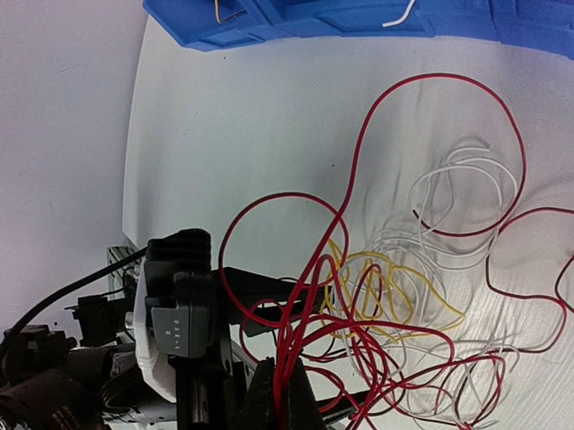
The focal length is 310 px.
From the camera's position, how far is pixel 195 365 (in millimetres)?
149

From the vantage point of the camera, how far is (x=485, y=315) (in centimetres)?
16.0

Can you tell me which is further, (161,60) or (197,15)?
(161,60)

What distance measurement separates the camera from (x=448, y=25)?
129mm

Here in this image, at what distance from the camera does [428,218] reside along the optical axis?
187 millimetres

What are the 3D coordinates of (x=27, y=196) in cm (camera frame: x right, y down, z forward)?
(-50.6, -3.8, 47.1)

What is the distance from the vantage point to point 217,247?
36.0 cm

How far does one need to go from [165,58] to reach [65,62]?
230mm

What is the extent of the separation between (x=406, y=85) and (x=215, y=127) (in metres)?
0.228

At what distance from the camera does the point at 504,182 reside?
15.0 cm

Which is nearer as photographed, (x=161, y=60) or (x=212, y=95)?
(x=212, y=95)

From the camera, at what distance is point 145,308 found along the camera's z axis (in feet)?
0.320

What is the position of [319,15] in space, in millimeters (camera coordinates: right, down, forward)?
(25, -130, 171)

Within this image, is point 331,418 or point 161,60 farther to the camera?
point 161,60

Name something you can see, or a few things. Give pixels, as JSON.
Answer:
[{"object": "yellow cables", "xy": [395, 299]}]

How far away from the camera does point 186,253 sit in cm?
11.8

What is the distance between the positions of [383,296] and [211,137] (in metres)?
0.263

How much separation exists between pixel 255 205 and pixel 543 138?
24.9 cm
